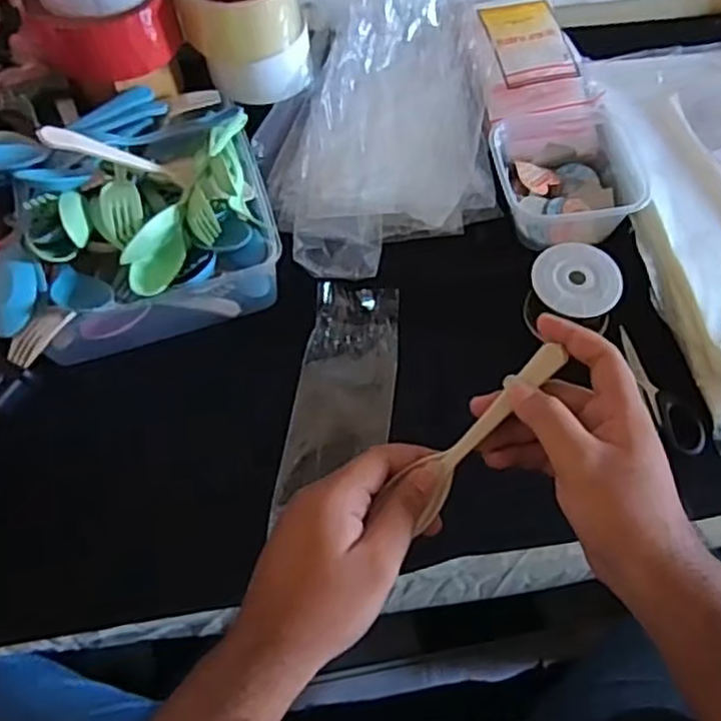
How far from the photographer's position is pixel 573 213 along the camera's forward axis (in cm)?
58.0

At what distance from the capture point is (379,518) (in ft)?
1.24

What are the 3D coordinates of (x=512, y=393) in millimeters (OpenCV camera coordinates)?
(87, 18, 398)

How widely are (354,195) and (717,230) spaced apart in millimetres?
300

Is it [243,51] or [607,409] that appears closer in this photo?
[607,409]

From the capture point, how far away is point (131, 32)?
57.1 cm

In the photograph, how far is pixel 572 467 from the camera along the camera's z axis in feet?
1.18

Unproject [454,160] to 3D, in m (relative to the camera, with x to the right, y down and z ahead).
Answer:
(0.081, -0.171, 0.602)

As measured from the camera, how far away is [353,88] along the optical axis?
62.3 cm

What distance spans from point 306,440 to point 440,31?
0.39 meters

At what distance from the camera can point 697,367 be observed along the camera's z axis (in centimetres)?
51.0

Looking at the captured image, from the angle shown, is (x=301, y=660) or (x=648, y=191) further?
(x=648, y=191)

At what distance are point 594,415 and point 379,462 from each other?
122 mm

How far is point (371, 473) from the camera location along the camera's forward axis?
0.39 m

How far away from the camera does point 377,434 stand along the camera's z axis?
52.2cm

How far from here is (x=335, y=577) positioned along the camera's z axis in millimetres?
355

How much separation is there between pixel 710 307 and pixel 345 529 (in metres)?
0.33

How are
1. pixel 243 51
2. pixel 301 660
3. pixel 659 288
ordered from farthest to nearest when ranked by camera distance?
pixel 243 51 > pixel 659 288 > pixel 301 660

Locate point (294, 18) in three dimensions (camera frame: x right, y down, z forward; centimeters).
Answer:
(-5.3, -28.7, 60.1)

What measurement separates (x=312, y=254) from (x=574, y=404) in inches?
9.79

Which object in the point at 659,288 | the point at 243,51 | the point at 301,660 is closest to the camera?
the point at 301,660

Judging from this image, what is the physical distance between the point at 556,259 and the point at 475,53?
0.750ft
